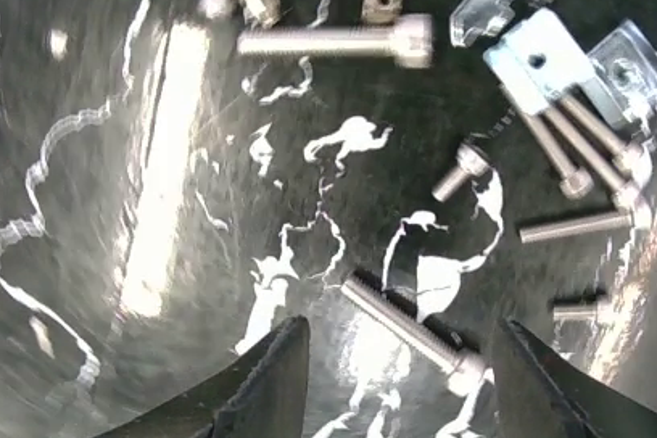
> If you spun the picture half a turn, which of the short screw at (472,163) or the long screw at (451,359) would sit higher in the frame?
The long screw.
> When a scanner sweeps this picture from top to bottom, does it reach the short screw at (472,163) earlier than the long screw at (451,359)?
Yes.
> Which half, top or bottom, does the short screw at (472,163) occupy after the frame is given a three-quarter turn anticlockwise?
Bottom.
